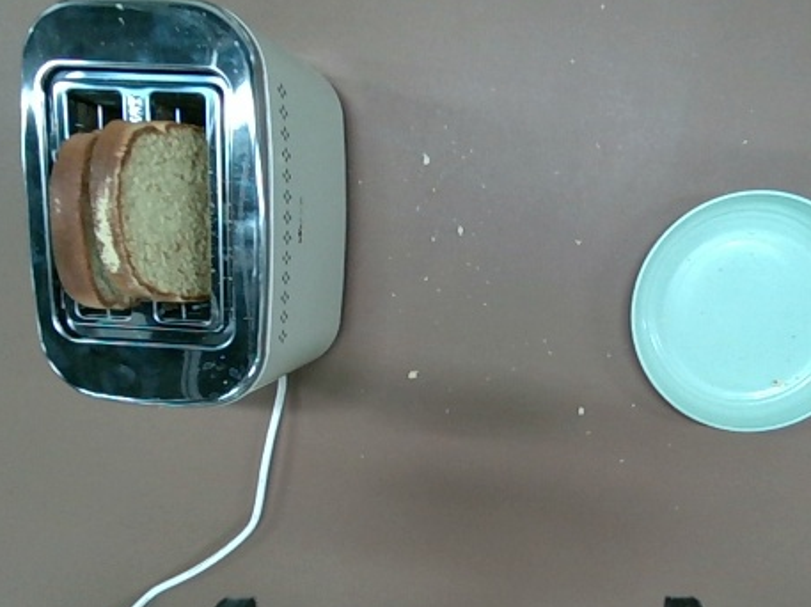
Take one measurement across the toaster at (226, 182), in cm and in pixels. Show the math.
Real span ≈ 21.4 cm
Edges: (28, 192), (345, 177)
Span in pixels = √((345 - 28)² + (192 - 177)²) = 317 px
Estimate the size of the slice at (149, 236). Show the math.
Real span ≈ 10.1 cm
Edges: (149, 123), (149, 299)
Span in pixels = 299 - 123 = 176 px
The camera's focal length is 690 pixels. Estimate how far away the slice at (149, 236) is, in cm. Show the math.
Depth = focal length × real span / span in pixels = 690 × 10.1 / 176 = 39.6 cm
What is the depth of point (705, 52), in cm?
54.9
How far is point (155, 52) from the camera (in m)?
0.401
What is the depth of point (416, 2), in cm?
55.8
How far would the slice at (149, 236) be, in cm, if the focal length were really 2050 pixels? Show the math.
Depth = focal length × real span / span in pixels = 2050 × 10.1 / 176 = 117.6 cm
